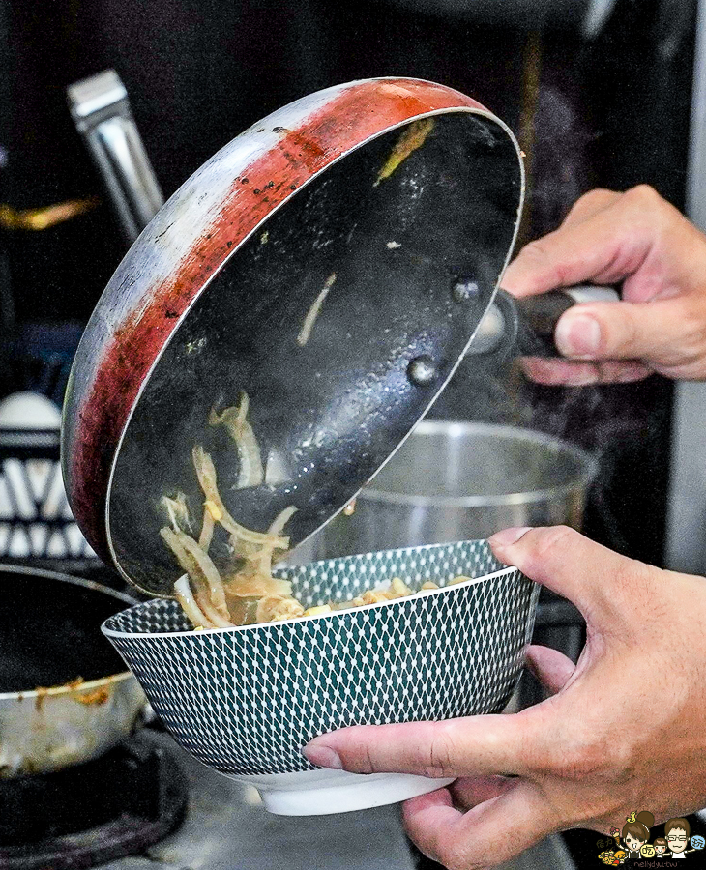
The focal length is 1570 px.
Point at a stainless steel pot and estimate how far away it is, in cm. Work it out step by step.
Location: (460, 490)
Edge pixels: (295, 551), (591, 458)
Size in pixels = sqrt((591 - 295)**2 + (551 - 458)**2) = 310 px
Real size ~ 17.2 cm
Depth = focal length * real size / size in pixels = 1570 * 17.2 / 310 = 87.1 cm
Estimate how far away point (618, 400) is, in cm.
96.4
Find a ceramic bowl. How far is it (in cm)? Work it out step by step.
Location: (335, 669)
Edge pixels: (157, 711), (532, 619)
Size in pixels = sqrt((532 - 157)**2 + (711 - 619)**2) = 386 px
Real size ~ 15.0 cm
Depth = focal length * real size / size in pixels = 1570 * 15.0 / 386 = 61.0 cm
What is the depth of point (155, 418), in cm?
61.0
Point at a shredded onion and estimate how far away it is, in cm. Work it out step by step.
Location: (217, 500)
Edge pixels: (192, 450), (278, 549)
Size in pixels = sqrt((278 - 192)**2 + (549 - 450)**2) = 131 px
Real size ~ 5.5 cm
Depth = focal length * real size / size in pixels = 1570 * 5.5 / 131 = 65.9 cm
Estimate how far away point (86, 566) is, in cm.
80.2
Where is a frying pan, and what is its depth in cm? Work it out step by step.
Location: (290, 314)
Edge pixels: (85, 535), (484, 109)
Size in pixels = sqrt((484 - 85)**2 + (535 - 109)**2) = 584 px
Real size ~ 23.2 cm
Depth = focal length * real size / size in pixels = 1570 * 23.2 / 584 = 62.4 cm
